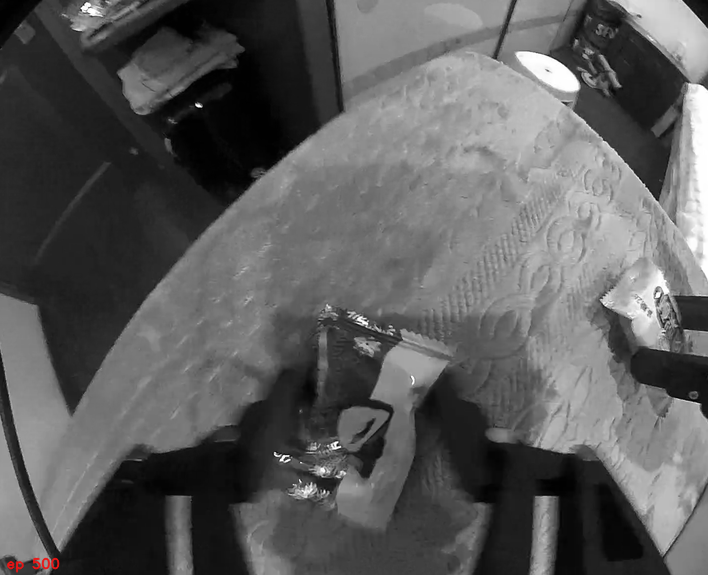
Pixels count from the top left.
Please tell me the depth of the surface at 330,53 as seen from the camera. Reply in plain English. It's roughly 43.2cm from the lens.
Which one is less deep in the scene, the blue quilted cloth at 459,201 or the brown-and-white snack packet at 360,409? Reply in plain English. The brown-and-white snack packet, by the look of it.
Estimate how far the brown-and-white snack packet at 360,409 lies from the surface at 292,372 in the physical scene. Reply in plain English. 2.9cm or so.
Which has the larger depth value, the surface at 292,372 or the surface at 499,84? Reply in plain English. The surface at 499,84 is deeper.
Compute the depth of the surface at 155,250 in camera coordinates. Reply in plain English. 86.4cm from the camera.
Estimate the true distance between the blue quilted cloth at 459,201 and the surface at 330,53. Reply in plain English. Looks like 49.5cm.
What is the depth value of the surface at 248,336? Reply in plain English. The surface at 248,336 sits about 12.1cm away.
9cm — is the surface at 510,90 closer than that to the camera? no
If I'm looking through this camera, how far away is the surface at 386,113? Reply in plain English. I'd say 14.8cm.
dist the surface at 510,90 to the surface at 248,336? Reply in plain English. I'd say 21.7cm.
